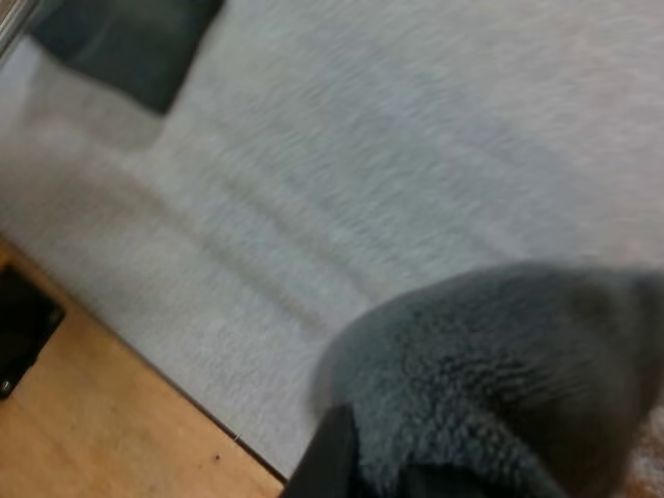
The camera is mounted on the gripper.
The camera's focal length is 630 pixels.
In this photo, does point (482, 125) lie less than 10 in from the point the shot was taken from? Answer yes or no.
no
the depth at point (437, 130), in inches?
17.4 in, roughly.
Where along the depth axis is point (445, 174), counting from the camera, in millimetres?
Approximately 436 mm.
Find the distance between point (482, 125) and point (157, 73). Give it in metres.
Approximately 0.250 m.
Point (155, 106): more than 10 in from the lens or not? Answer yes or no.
yes
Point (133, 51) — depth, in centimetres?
Approximately 48.0 cm.
